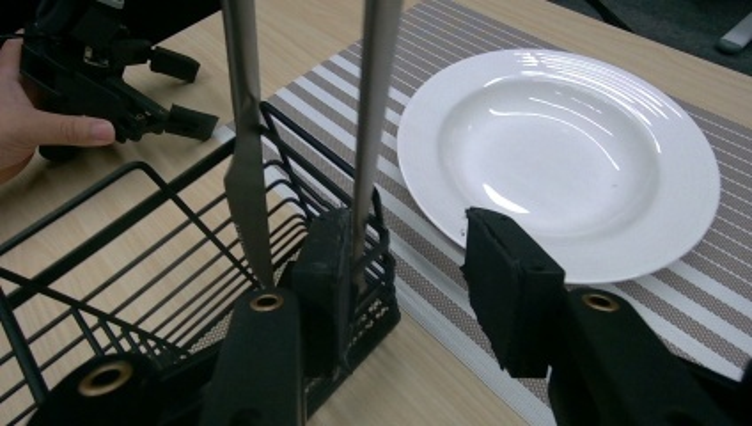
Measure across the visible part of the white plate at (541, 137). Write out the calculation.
Actual span ≈ 20.9 cm
Edges: (404, 110), (714, 217)
Span in the image = sqrt((714 - 404)^2 + (217 - 110)^2) = 328 px
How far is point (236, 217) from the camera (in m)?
0.176
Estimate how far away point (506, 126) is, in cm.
31.4
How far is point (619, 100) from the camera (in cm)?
29.3
